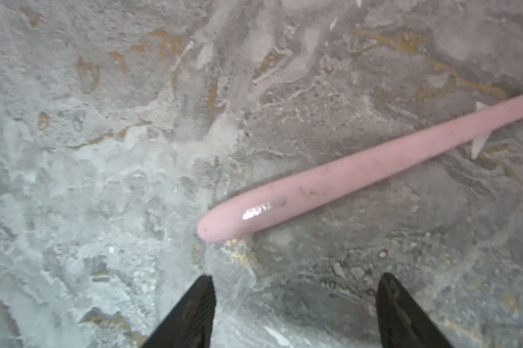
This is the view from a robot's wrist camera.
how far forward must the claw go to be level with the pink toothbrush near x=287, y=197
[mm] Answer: 27 mm from the fingertips.
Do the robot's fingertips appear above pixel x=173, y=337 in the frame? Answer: Yes.
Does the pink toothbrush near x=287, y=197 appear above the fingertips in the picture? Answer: Yes.
